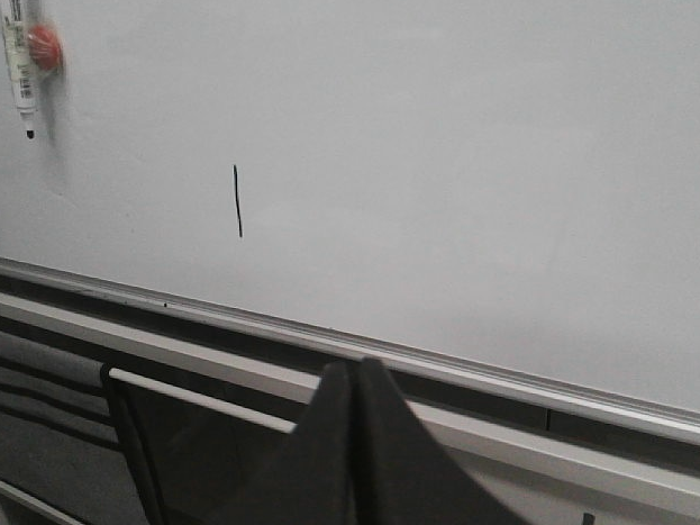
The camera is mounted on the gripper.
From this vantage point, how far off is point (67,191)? Seen from the camera, point (67,191) lies at a depth of 46.0 centimeters.
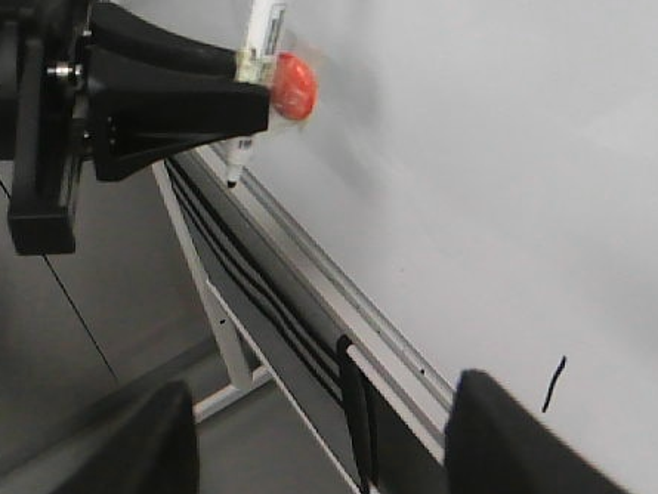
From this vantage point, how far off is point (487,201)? Seen from the camera, point (487,201) lies at a depth of 30.3 centimeters.
